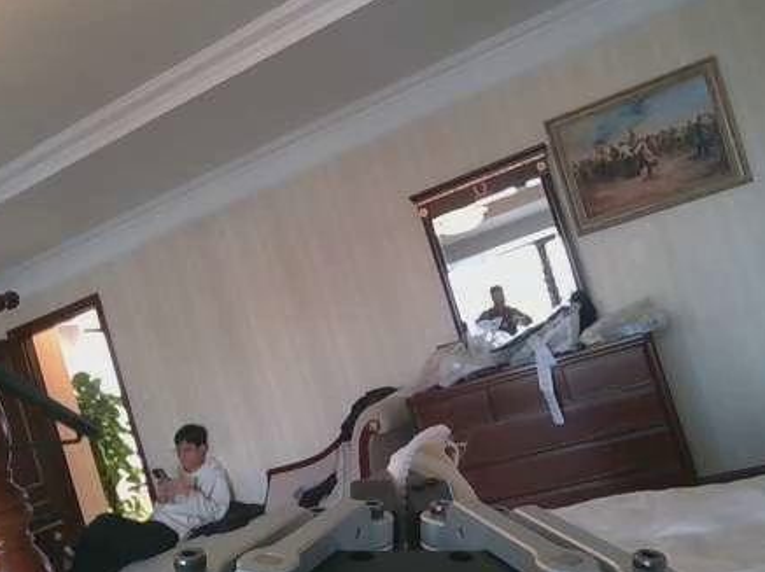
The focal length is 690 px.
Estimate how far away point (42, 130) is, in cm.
328.7
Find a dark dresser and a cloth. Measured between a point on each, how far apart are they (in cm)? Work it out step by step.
Dark dresser: at (620, 438), depth ≈ 301.5 cm
Cloth: at (200, 508), depth ≈ 423.0 cm
Offset across the image ≈ 222.1 cm
Depth offset = 423.0 - 301.5 = 121.5 cm
Straight-line distance = √(offset across the image² + depth offset²) = √(222.1² + 121.5²) = 253.2 cm
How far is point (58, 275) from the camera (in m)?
4.90
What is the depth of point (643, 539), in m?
1.35
